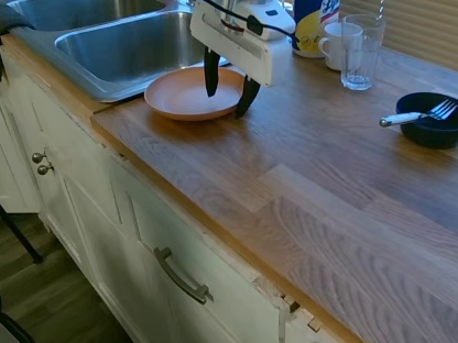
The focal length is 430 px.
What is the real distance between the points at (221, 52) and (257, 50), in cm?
7.9
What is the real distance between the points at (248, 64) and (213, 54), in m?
0.09
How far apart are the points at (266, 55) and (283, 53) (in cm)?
2.6
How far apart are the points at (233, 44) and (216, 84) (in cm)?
11.8
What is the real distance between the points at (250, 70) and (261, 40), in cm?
6.3
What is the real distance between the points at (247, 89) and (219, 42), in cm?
8.8
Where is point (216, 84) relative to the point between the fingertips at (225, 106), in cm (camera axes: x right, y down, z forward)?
-1.7, -3.9, 0.7
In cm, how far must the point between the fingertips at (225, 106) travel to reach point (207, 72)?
6.7
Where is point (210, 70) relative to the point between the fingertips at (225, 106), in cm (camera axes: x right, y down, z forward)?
-2.2, -6.0, -1.9
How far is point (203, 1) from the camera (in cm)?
69.3
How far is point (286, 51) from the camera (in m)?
0.64
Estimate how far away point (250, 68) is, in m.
0.66
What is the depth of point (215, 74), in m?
0.75
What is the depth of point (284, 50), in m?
0.63
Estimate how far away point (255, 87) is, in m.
0.70
